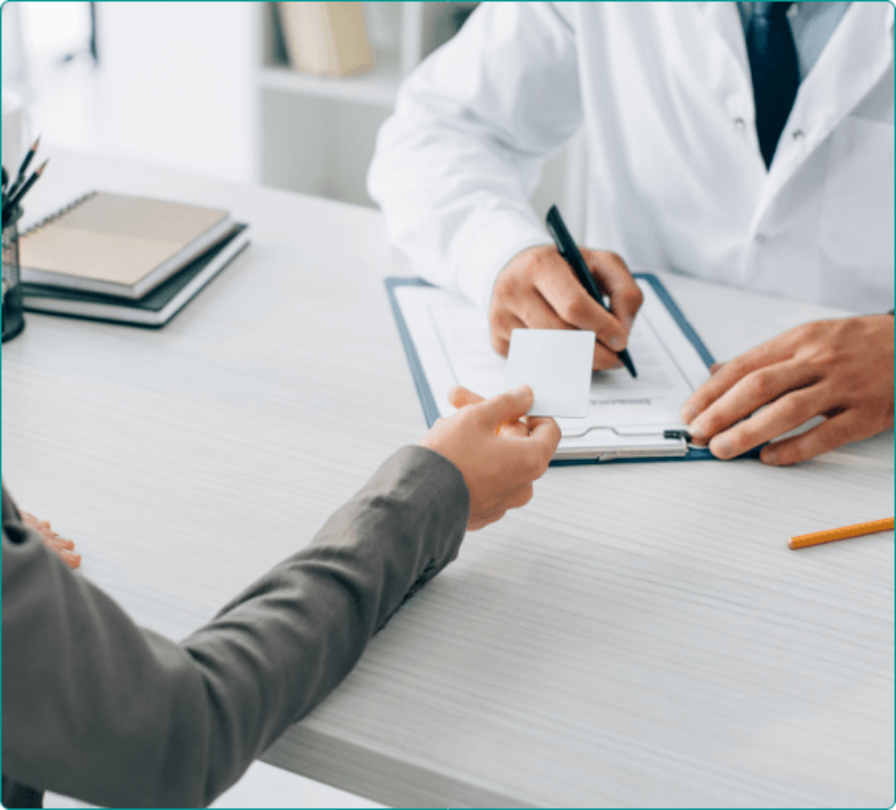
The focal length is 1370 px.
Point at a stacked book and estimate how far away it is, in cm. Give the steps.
Pixel: (124, 257)
Endpoints: (21, 271), (248, 241)
Size in pixels = √((248 − 21)² + (271 − 241)²) = 229 px
Real size ≈ 18.2 cm
Distance = focal length × real size ÷ size in pixels = 1370 × 18.2 ÷ 229 = 108.9 cm
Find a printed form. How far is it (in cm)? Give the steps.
Pixel: (611, 390)
Endpoints: (411, 336), (687, 397)
Size in pixels = √((687 − 411)² + (397 − 336)²) = 283 px
Real size ≈ 20.9 cm
Distance = focal length × real size ÷ size in pixels = 1370 × 20.9 ÷ 283 = 101.2 cm
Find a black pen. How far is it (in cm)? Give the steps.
Pixel: (581, 270)
Endpoints: (551, 206), (636, 376)
Size in pixels = √((636 − 551)² + (376 − 206)²) = 190 px
Real size ≈ 14.3 cm
Distance = focal length × real size ÷ size in pixels = 1370 × 14.3 ÷ 190 = 103.1 cm
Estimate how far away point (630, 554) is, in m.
0.850
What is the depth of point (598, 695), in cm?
76.0
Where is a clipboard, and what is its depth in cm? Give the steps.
Pixel: (595, 435)
Endpoints: (402, 343), (757, 450)
Size in pixels = √((757 − 402)² + (450 − 343)²) = 371 px
Real size ≈ 25.2 cm
Distance = focal length × real size ÷ size in pixels = 1370 × 25.2 ÷ 371 = 93.1 cm
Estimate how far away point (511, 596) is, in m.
0.816
